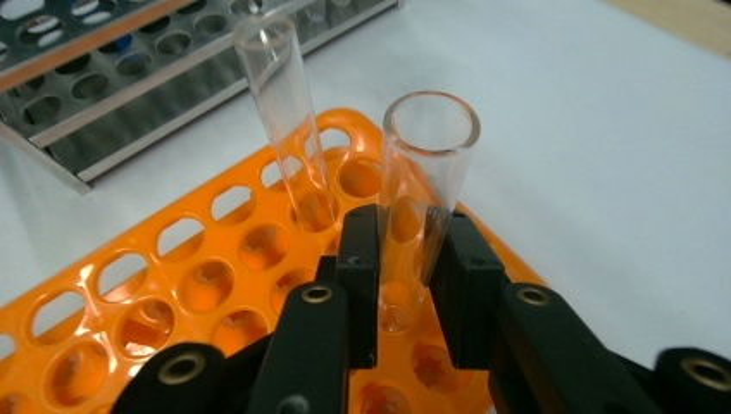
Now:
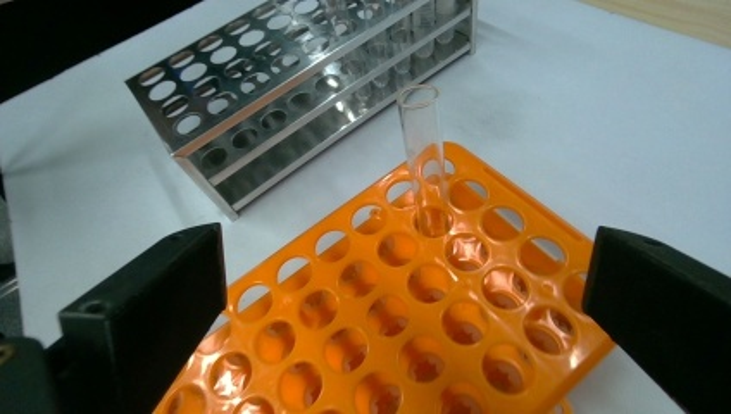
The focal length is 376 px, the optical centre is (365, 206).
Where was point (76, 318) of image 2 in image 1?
on the gripper
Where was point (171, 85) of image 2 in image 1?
out of view
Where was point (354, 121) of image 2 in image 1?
hidden
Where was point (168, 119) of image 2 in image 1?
out of view
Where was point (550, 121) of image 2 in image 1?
[477, 94]
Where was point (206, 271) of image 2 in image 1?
on the gripper
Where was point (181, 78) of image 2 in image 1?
out of view
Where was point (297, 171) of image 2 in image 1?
[175, 134]
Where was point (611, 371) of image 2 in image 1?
hidden
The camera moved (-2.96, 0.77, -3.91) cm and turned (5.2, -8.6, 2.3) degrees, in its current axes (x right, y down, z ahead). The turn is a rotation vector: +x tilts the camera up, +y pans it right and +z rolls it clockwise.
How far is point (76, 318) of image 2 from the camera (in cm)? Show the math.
In image 1: it moves with the camera, so can't triangulate
Depth by eye ≈ 5.5 cm
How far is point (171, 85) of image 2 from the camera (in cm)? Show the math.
In image 1: out of view, so can't triangulate
Depth by eye ≈ 24.6 cm
